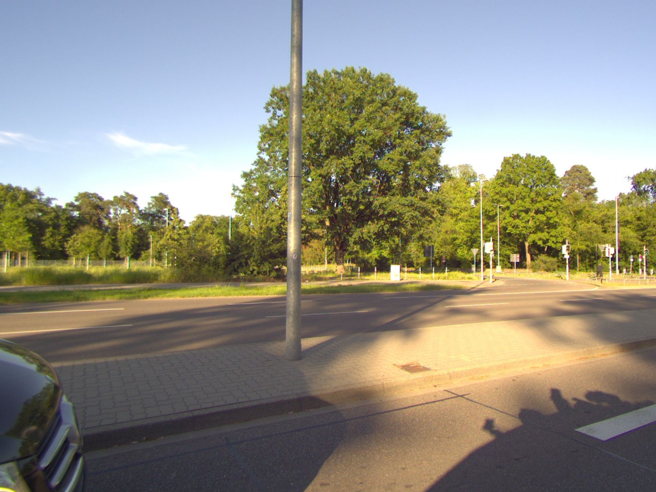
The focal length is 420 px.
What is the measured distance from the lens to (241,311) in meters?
10.9

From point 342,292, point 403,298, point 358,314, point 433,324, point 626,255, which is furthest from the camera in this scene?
point 626,255

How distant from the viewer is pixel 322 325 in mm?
8602

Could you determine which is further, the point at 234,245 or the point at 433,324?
the point at 234,245

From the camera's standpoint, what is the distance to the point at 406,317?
9.94m

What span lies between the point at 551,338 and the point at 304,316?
17.2 ft

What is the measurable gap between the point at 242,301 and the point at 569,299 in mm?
11467

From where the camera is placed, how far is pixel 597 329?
781 centimetres

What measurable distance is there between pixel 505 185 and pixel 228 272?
63.8 meters

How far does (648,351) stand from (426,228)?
110 ft

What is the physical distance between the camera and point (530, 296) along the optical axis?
624 inches

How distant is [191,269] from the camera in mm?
25100

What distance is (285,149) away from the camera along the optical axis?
18.1 feet

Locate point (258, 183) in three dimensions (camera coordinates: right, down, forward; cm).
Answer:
(-673, -585, 4134)

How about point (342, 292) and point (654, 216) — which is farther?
point (654, 216)

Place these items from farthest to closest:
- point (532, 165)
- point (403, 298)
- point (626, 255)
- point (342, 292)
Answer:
point (532, 165) > point (626, 255) > point (342, 292) > point (403, 298)

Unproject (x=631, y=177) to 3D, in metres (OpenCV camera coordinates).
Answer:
(56.78, -12.34, 78.29)

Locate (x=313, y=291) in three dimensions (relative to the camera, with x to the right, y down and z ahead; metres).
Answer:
(-0.63, 1.89, 18.20)

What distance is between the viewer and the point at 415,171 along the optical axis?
38.2 metres

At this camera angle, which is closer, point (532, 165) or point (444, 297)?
point (444, 297)

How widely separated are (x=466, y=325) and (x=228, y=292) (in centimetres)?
1095

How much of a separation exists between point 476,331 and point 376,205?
34.9m

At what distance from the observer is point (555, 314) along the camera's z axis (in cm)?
969
